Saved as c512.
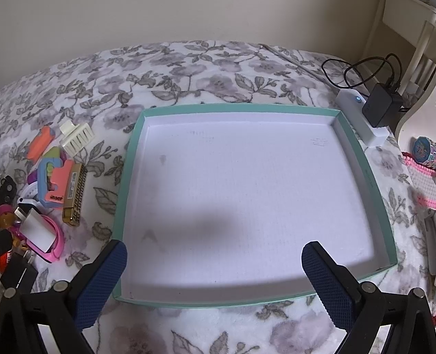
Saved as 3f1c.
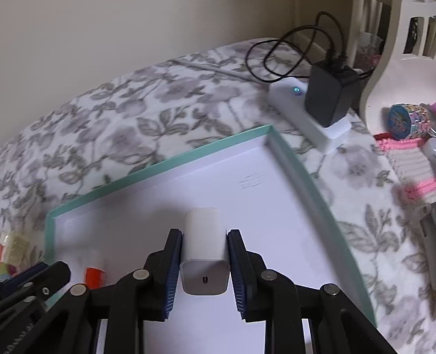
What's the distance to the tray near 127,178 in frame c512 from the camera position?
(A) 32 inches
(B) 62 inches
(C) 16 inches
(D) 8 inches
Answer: D
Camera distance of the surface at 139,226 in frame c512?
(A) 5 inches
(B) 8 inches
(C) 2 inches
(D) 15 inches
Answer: B
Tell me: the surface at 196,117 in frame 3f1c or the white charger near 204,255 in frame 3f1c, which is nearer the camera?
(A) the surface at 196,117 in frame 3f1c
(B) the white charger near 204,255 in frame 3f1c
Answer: B
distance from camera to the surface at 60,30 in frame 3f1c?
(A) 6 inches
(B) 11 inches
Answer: B
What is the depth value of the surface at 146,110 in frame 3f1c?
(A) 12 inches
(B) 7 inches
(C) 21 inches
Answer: A
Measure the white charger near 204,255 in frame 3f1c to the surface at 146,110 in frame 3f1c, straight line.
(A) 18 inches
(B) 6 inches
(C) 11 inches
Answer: C
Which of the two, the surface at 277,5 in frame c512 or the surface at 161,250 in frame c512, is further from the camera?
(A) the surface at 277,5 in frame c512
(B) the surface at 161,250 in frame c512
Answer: A
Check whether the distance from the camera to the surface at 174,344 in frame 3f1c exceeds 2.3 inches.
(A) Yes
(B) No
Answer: A
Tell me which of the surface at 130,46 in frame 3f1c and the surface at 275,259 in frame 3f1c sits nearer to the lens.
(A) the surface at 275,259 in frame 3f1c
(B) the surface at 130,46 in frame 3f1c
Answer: A
